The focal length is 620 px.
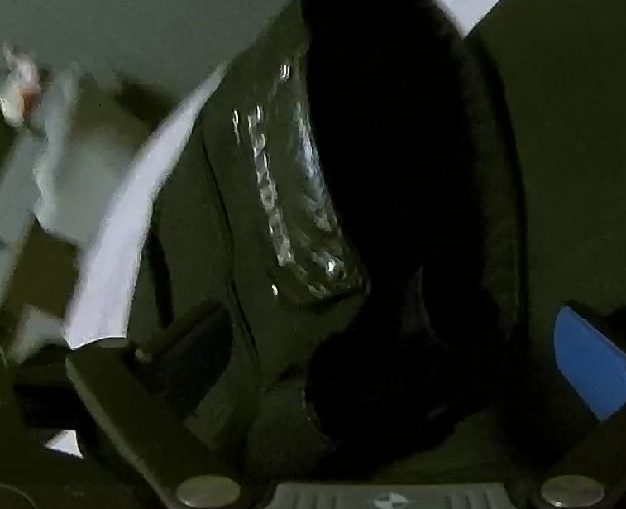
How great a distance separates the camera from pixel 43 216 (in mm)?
1811

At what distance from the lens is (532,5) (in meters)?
0.227

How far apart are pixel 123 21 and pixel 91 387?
1.941m

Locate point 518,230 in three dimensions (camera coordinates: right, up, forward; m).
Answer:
(0.060, 0.006, 0.173)

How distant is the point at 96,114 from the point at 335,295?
1.843 m

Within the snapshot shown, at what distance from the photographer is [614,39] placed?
0.182m

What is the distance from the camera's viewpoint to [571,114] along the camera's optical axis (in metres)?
0.188

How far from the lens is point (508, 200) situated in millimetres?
178

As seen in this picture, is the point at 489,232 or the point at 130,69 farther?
the point at 130,69

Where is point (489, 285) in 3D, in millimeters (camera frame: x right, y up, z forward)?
(49, -9, 167)

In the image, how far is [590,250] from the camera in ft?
0.533

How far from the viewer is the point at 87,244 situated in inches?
75.35

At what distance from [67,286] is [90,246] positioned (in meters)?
0.208

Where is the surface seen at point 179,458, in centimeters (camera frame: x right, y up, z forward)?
(-1.6, -2.4, 7.0)

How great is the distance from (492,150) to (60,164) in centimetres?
175.8

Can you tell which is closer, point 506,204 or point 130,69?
point 506,204

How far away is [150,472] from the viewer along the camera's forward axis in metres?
0.067

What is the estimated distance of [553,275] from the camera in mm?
163

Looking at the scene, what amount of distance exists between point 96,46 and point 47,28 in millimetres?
212

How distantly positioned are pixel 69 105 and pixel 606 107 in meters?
1.804
